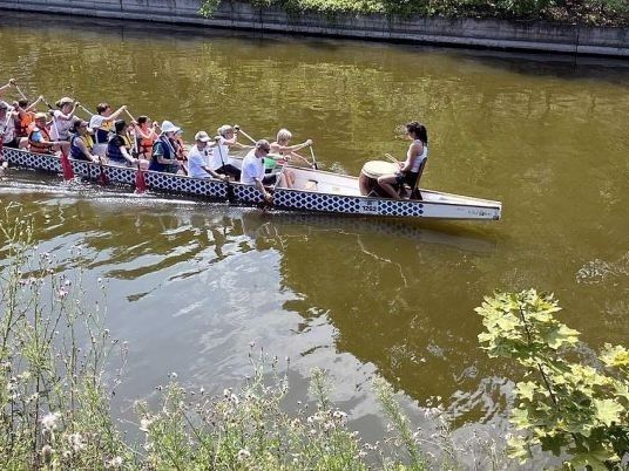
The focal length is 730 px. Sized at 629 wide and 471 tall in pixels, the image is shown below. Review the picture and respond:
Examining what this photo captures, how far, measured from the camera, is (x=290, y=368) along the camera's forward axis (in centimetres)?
925

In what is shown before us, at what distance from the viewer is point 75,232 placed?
1290 centimetres

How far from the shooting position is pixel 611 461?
16.4 ft

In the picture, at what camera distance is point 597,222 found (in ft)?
45.4

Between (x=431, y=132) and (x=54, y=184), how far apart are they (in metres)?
9.46

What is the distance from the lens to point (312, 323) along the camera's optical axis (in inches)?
409

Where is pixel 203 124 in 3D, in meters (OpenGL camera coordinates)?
(-2.90, 2.90, -19.05)

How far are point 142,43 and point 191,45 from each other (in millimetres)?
1956

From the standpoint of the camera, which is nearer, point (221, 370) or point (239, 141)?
point (221, 370)

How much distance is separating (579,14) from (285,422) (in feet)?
83.5

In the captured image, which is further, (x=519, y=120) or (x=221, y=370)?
(x=519, y=120)

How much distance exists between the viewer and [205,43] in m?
29.0

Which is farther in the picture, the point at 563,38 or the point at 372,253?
the point at 563,38

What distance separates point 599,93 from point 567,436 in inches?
777

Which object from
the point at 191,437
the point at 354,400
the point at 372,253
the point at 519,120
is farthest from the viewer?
the point at 519,120

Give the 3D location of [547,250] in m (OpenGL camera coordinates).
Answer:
(3.94, -0.25, -12.69)

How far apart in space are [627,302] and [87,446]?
8638 mm

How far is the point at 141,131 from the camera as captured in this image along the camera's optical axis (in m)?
15.1

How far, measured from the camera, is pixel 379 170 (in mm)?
13610

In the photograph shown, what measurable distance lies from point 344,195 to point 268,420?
6.88 meters

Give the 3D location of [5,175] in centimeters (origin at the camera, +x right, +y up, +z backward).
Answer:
(-657, 129, -1525)

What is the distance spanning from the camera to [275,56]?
27.1 m

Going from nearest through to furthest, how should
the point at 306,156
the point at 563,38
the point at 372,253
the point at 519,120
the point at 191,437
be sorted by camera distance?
1. the point at 191,437
2. the point at 372,253
3. the point at 306,156
4. the point at 519,120
5. the point at 563,38
